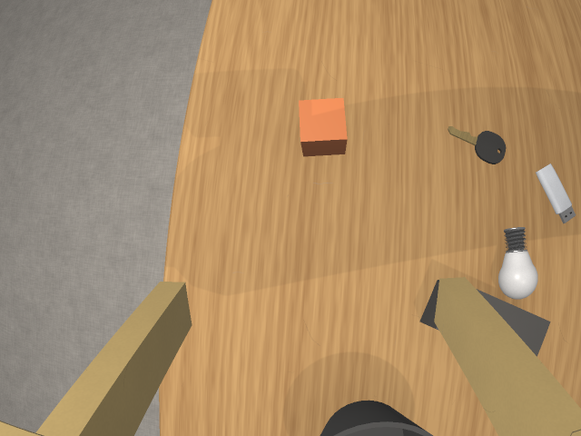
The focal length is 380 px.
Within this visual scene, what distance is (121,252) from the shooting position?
3.190 feet

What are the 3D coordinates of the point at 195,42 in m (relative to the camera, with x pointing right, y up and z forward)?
(-0.302, 0.546, 1.061)

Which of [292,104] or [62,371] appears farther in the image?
[62,371]

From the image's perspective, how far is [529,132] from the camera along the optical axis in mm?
257

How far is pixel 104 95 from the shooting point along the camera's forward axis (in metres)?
1.064

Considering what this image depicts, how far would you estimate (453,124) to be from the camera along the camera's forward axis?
10.37 inches

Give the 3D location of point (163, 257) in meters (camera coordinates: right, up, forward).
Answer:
(-0.338, -0.104, 0.958)

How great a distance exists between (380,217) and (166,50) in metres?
1.071

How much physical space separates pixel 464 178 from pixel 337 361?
6.37 inches

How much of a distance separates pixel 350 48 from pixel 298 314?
0.211m

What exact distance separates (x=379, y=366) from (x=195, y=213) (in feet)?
0.562

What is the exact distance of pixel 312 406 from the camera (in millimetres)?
241

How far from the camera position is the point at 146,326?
0.307 ft

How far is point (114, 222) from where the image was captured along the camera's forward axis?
989mm

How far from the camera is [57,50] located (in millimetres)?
1130

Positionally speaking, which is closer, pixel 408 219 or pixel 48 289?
pixel 408 219
